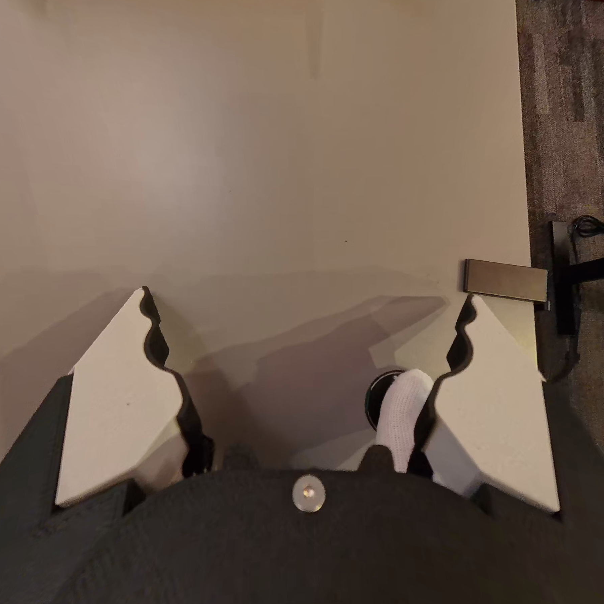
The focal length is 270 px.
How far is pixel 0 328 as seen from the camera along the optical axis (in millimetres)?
134

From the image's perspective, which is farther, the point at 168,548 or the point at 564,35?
the point at 564,35

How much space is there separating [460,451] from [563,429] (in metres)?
0.03

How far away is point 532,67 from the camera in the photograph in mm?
1432

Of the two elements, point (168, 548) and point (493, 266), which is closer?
point (168, 548)

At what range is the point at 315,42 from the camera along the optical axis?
0.557ft

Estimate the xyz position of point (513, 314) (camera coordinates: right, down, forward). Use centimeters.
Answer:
(12.1, 0.7, 15.1)

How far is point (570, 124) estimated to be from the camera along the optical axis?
1.40 meters

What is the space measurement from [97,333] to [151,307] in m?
0.04

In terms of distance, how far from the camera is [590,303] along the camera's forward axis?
1299mm

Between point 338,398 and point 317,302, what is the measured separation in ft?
0.17

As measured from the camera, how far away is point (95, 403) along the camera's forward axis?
71 mm

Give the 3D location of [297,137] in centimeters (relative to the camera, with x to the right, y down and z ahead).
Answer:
(-0.2, -9.6, 16.2)

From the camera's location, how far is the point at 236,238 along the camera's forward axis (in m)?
0.15

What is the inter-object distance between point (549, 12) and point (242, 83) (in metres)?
2.39

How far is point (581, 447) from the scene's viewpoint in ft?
0.19

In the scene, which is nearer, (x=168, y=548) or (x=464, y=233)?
(x=168, y=548)
